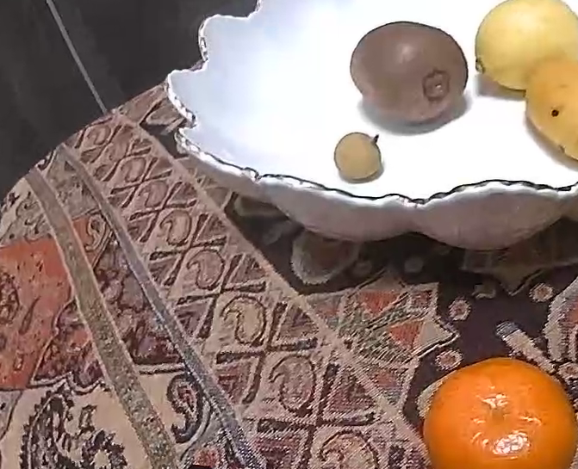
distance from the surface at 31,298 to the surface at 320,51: 22.8 centimeters
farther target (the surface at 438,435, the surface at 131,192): The surface at 131,192
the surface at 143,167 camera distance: 33.9 centimeters
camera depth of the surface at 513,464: 12.2 centimeters
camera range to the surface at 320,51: 32.6 centimeters
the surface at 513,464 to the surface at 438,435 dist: 2.3 centimeters
